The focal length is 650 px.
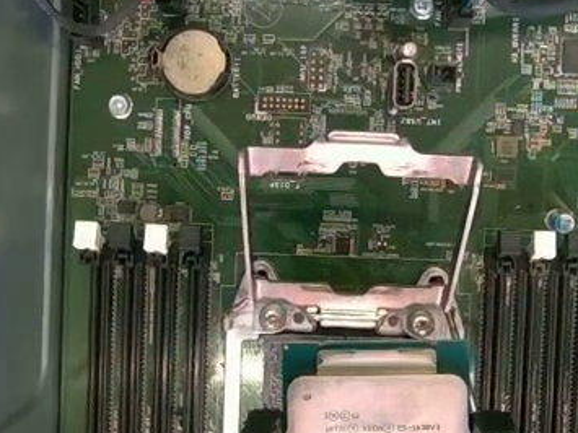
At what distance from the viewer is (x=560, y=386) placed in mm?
201

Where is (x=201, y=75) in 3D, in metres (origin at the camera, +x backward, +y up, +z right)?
(-0.200, 0.044, -0.027)

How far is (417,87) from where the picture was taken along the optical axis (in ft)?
0.659

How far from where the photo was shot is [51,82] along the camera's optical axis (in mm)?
202

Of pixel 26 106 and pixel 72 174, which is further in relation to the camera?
pixel 72 174

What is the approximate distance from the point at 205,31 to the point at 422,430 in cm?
13.1

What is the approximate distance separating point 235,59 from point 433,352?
0.109 metres

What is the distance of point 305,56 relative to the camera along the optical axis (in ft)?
0.670

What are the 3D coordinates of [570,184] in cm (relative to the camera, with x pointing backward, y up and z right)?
(-20.1, 1.0, 9.1)

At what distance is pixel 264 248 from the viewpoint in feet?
0.683

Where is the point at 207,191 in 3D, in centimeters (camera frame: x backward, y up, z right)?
(-20.8, 0.8, -2.5)

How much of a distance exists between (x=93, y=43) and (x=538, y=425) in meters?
0.187

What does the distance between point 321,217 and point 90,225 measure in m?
0.069

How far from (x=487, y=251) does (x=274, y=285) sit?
6.9cm

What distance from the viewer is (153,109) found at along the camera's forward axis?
0.208m

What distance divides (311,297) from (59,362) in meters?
0.083

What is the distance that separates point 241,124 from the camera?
0.677 ft

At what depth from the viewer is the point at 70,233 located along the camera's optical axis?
0.211 metres

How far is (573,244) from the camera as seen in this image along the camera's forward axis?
0.184 meters
